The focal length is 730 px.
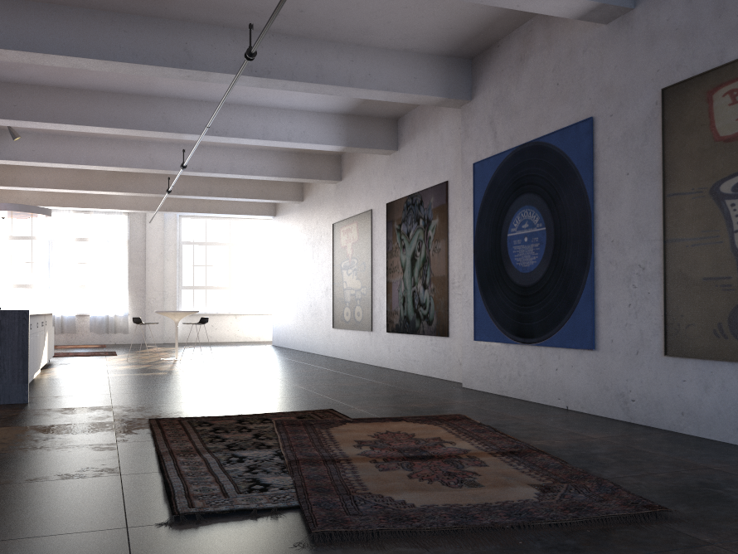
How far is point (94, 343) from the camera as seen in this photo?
67.8 ft

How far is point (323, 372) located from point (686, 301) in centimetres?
649

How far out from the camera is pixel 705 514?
3351 mm

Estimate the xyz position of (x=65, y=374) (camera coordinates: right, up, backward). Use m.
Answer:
(-4.54, -1.46, -11.01)

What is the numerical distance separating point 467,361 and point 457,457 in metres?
4.38

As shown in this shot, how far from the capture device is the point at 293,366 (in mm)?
12445

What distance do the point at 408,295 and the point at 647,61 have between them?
5.79m

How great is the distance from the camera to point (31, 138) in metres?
12.5

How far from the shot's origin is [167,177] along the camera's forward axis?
16105 mm

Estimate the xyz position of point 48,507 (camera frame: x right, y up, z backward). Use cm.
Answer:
(-155, -112, -356)

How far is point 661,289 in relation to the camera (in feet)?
19.1

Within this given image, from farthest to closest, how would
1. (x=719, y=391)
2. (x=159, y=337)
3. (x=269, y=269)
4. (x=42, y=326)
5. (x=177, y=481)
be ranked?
1. (x=269, y=269)
2. (x=159, y=337)
3. (x=42, y=326)
4. (x=719, y=391)
5. (x=177, y=481)

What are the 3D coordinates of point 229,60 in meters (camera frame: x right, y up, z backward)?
(-1.49, 2.30, -7.91)

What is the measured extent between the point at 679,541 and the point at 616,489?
2.31 ft

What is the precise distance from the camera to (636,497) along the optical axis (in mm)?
3530

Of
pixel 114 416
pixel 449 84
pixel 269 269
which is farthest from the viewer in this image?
pixel 269 269

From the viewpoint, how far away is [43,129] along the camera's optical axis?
12370mm

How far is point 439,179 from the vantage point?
1020 centimetres

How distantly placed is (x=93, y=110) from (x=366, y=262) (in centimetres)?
509

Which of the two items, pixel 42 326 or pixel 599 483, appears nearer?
pixel 599 483

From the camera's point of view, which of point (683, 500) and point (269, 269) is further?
point (269, 269)

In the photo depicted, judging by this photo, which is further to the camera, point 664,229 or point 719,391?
point 664,229

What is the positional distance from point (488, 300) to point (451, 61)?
2.90 meters
